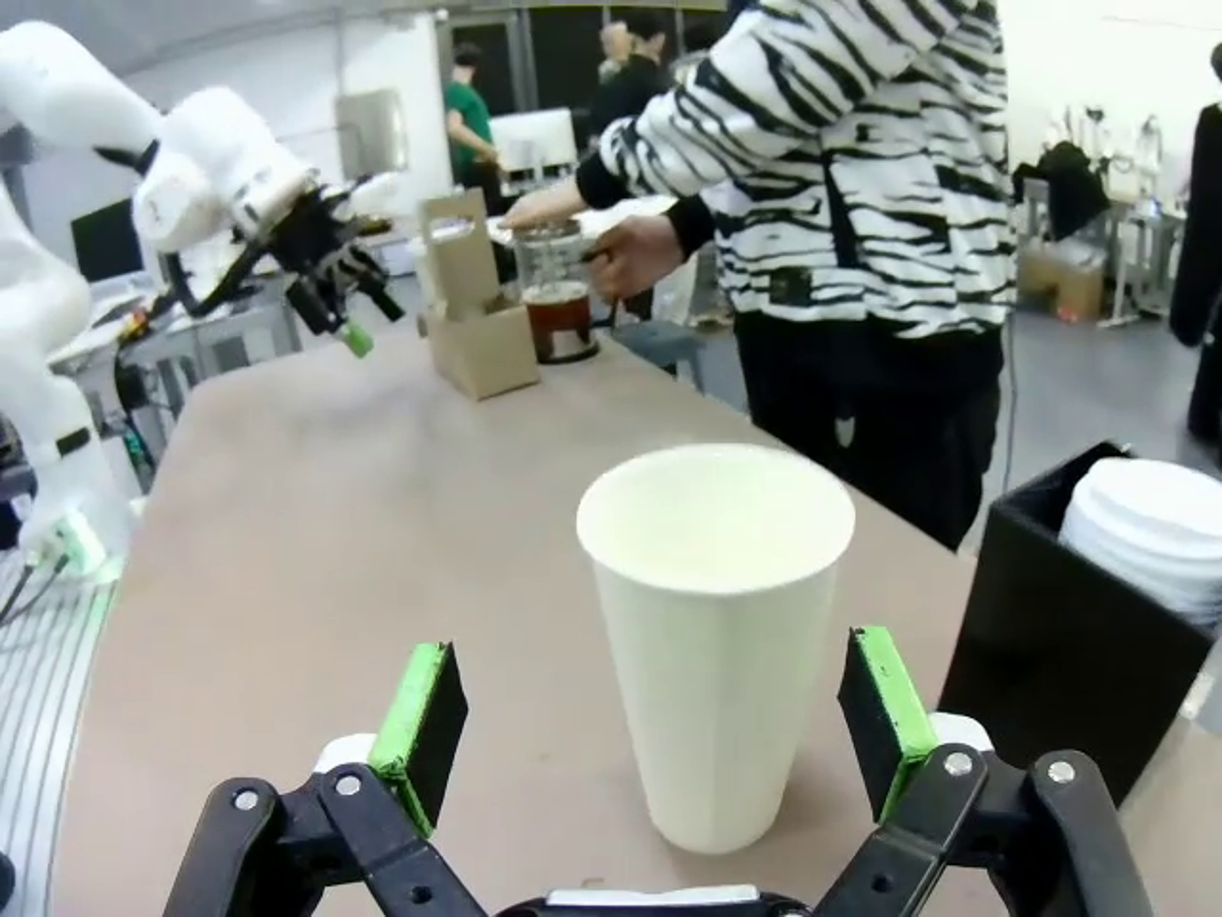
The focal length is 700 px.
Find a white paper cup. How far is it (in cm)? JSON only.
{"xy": [715, 545], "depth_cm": 26.5}
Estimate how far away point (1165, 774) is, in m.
0.25
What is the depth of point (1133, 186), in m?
3.45
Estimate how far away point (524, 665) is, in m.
0.39
